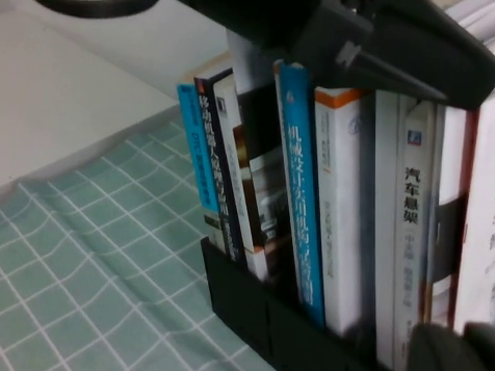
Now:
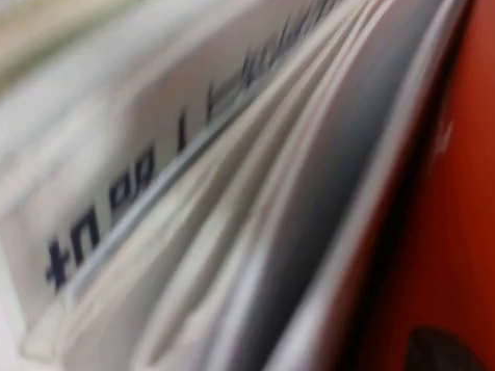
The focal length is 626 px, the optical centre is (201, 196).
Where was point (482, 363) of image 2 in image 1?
on the gripper
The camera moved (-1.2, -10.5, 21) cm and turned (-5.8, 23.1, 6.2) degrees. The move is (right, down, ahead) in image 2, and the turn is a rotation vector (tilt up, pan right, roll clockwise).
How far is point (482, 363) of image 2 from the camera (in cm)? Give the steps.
In image 1: it moves with the camera, so can't triangulate
Depth by eye ≈ 9.8 cm
